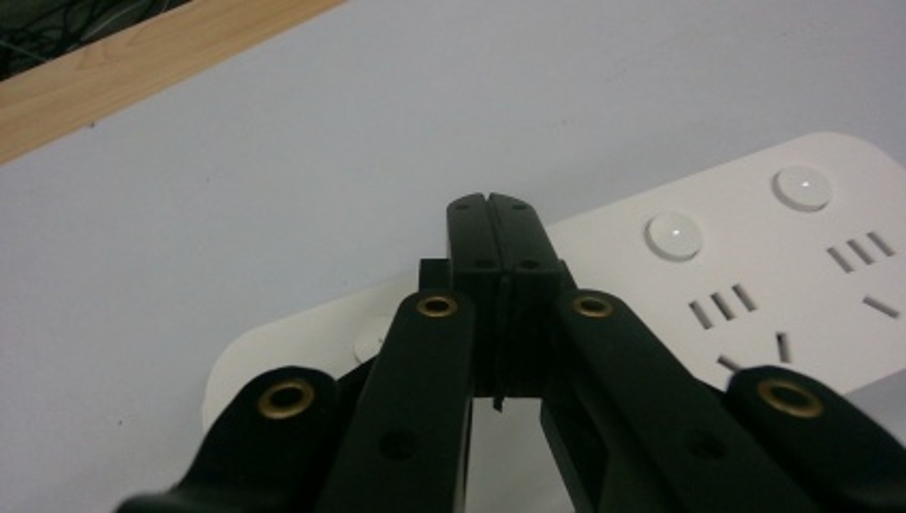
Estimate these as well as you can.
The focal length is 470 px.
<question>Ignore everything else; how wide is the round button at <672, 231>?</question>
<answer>Around 1.5 centimeters.</answer>
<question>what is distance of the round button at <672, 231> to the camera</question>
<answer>Around 12.8 centimeters.</answer>
